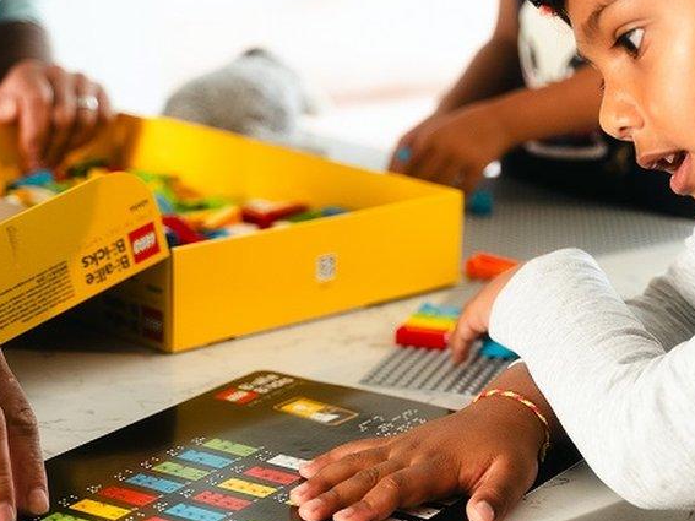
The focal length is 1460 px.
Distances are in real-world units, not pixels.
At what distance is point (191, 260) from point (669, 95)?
1.42 ft

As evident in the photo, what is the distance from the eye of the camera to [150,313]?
1.16 metres

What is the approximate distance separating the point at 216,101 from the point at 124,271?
653mm

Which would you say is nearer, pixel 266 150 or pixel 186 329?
pixel 186 329

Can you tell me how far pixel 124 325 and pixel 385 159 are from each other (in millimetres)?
722

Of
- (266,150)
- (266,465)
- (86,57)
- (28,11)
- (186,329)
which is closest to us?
(266,465)

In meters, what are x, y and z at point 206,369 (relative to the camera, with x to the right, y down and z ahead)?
(-0.11, 0.08, 1.12)

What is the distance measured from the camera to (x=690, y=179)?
0.88 m

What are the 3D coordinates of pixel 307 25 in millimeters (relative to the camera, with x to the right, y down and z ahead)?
(-137, -797, 4963)

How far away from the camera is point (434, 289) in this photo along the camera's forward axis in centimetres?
134

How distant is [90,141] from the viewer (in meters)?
1.63

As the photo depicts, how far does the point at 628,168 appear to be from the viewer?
1.65 m

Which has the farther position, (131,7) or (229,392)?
(131,7)

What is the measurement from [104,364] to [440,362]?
0.85 feet

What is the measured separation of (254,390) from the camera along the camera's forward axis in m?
1.05

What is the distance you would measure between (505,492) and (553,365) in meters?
0.09

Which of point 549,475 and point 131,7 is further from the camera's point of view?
point 131,7

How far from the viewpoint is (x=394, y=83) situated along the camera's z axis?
16.8ft

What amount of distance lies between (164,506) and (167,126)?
762mm

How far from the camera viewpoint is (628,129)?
893 millimetres

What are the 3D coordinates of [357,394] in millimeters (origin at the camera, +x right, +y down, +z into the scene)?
(7, 96, 1047)

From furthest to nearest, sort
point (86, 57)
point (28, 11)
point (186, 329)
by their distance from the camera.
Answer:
1. point (86, 57)
2. point (28, 11)
3. point (186, 329)

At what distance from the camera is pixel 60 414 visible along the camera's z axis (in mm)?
1026
